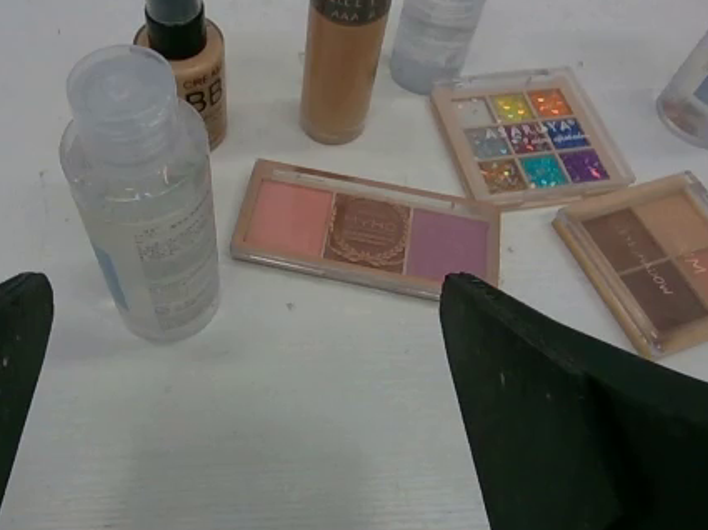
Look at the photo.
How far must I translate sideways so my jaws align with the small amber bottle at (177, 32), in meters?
Probably 0.028 m to the left.
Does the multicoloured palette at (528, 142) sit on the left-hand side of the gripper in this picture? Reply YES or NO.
NO
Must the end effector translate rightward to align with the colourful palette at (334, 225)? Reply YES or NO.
YES
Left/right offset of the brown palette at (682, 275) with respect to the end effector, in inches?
Should be 6.7 in to the right.
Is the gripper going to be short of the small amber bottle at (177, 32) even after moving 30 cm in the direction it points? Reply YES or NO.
NO
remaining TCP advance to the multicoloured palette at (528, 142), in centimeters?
It's 13.0 cm.
